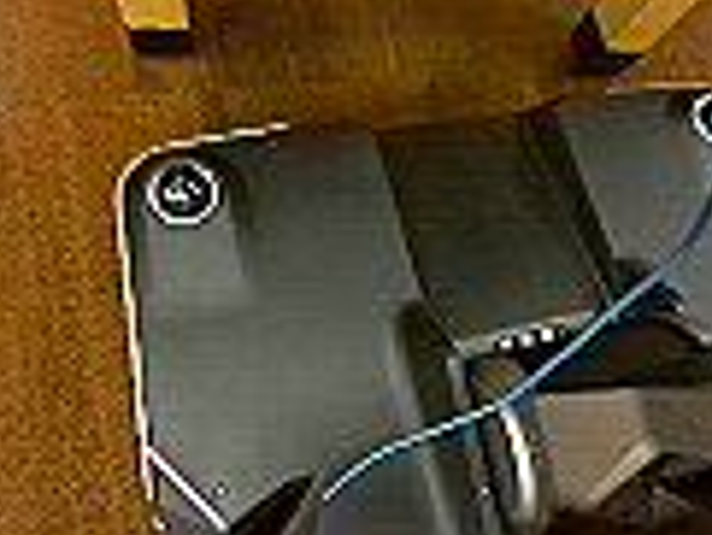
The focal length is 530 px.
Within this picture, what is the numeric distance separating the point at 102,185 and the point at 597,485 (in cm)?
67.6

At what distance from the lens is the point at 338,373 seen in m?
0.42

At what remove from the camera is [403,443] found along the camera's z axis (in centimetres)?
36.2

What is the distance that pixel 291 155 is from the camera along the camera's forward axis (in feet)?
1.57

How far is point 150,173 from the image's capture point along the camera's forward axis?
0.45 m

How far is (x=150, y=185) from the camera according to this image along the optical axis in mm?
444

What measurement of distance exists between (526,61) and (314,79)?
0.35 m

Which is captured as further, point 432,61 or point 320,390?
point 432,61

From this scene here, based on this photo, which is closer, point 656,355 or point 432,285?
point 656,355

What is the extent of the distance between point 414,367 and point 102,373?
44.2 cm

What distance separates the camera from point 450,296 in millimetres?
469

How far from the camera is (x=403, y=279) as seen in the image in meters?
0.45

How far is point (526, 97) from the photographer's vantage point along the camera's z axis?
856 mm

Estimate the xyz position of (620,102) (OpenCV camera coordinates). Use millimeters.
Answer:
(279, -174, 546)

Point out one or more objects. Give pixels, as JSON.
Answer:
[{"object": "yellow table leg", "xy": [155, 14]}]

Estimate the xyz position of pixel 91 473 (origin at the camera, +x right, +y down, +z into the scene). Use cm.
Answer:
(-31.1, 24.3, 65.2)

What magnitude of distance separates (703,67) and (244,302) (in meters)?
0.96

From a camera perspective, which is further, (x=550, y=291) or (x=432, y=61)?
(x=432, y=61)
